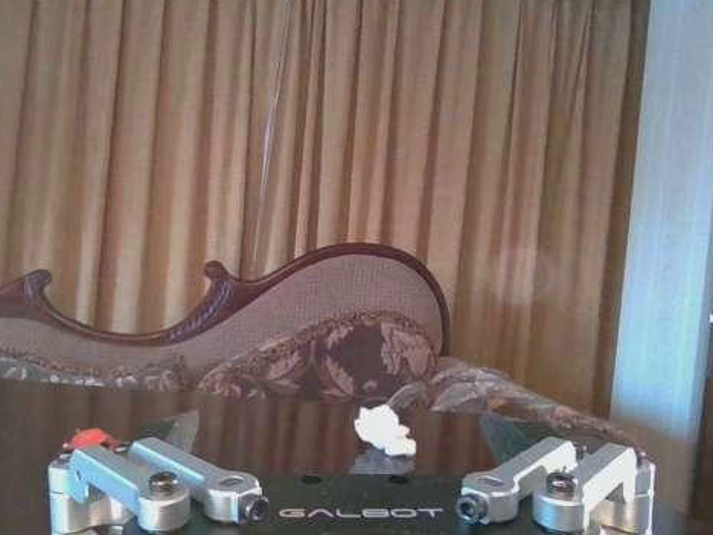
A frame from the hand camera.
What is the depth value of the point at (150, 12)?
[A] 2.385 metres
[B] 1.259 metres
A
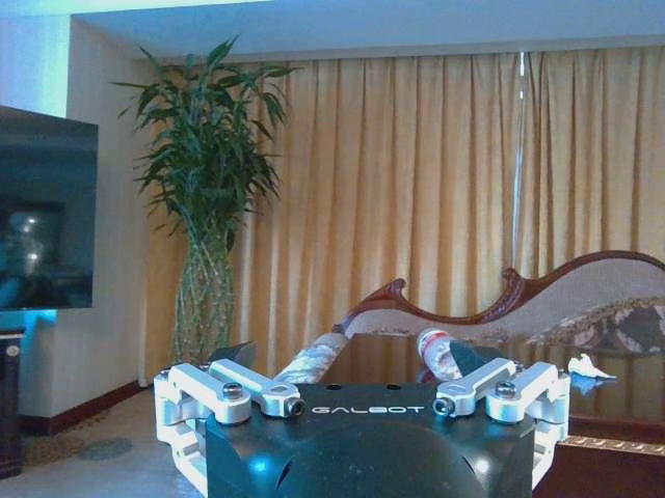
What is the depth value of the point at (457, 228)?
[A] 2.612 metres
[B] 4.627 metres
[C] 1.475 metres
A
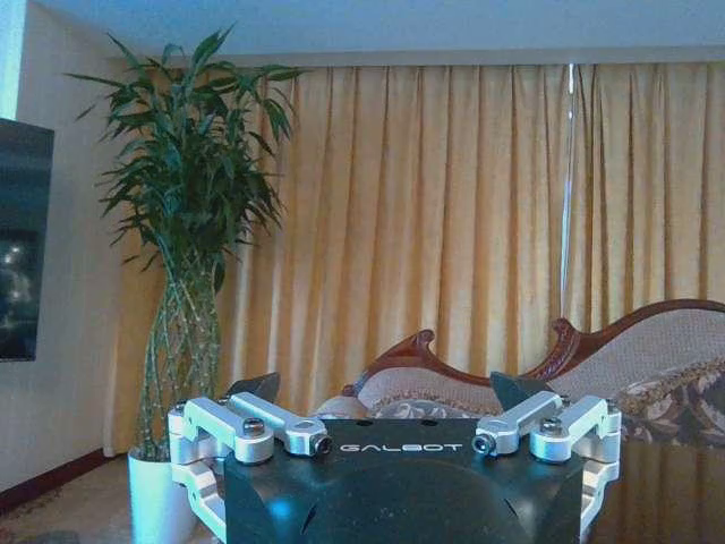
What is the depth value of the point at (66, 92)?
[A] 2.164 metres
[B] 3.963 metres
A
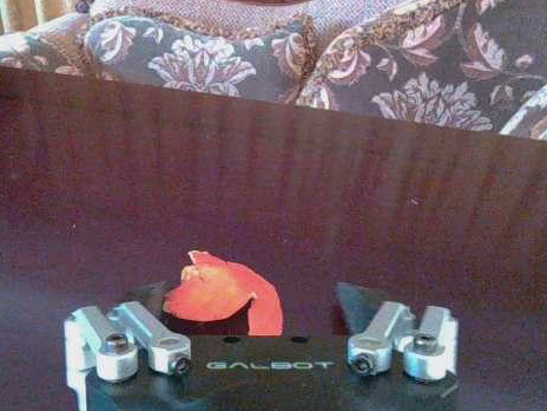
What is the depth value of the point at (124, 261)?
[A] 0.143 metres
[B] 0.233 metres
B
